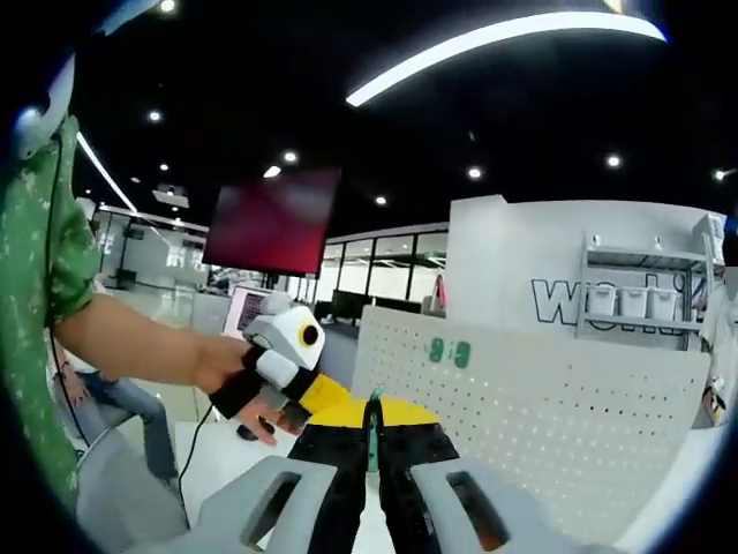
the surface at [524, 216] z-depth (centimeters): 239.7
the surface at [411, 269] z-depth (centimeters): 420.7
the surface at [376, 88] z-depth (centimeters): 126.2
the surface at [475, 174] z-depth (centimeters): 229.6
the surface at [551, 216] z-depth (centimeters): 214.4
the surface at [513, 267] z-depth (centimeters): 243.1
